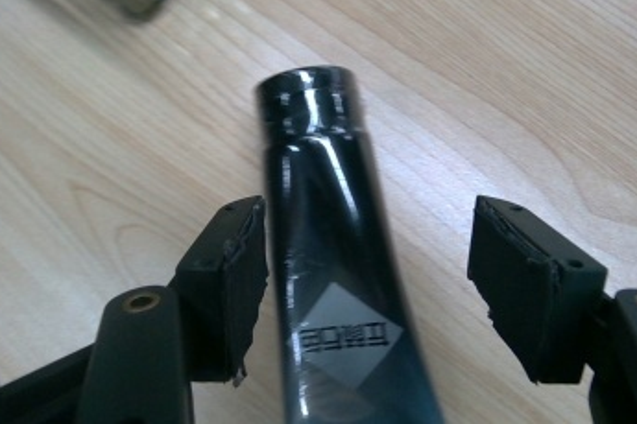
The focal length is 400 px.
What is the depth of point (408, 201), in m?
0.160
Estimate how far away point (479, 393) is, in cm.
14.9
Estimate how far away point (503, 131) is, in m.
0.161
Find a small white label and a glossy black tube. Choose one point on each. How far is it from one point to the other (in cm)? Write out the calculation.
Small white label: at (344, 340), depth ≈ 13.3 cm
Glossy black tube: at (355, 373), depth ≈ 13.2 cm
Offset in the image plane ≈ 1.1 cm
Depth offset = 13.3 - 13.2 = 0.1 cm
Straight-line distance = √(offset in the image plane² + depth offset²) = √(1.1² + 0.1²) = 1.1 cm
